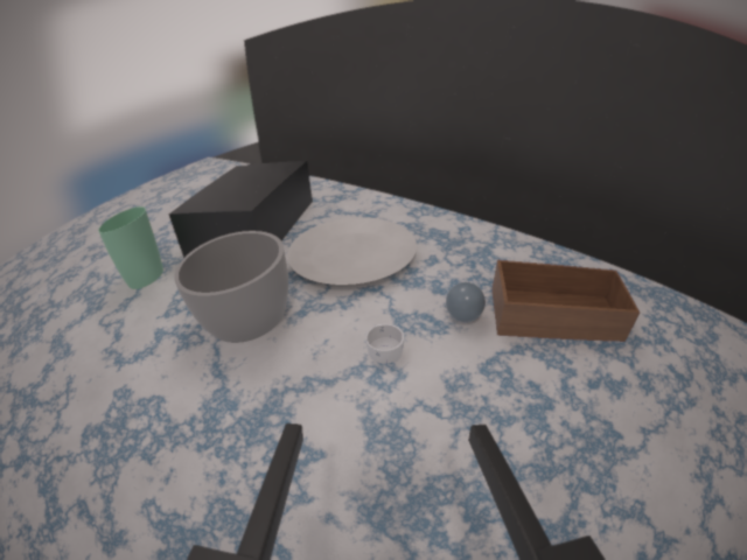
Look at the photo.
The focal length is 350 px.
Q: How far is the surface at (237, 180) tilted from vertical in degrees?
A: 90
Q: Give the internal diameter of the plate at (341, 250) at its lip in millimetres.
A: 164
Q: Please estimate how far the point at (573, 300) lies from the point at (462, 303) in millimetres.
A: 147
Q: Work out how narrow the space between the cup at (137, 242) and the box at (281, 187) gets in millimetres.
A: 29
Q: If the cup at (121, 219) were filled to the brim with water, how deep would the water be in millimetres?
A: 91
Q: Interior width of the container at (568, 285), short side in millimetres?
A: 67
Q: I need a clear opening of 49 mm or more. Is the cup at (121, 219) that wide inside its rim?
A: Yes.
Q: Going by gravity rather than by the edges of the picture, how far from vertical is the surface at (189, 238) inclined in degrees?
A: 0
